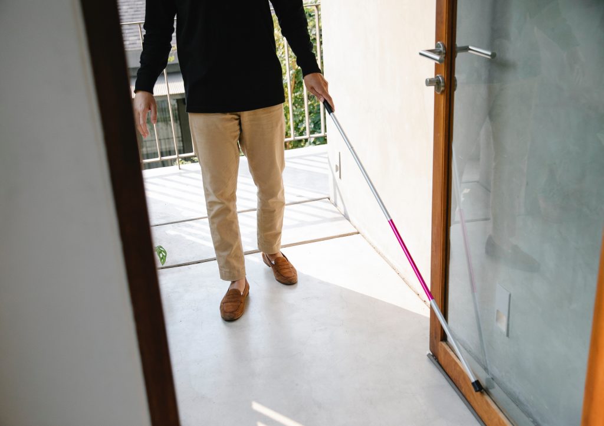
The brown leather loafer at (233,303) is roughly 0.1 m across.
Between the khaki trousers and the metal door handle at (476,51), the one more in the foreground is the metal door handle.
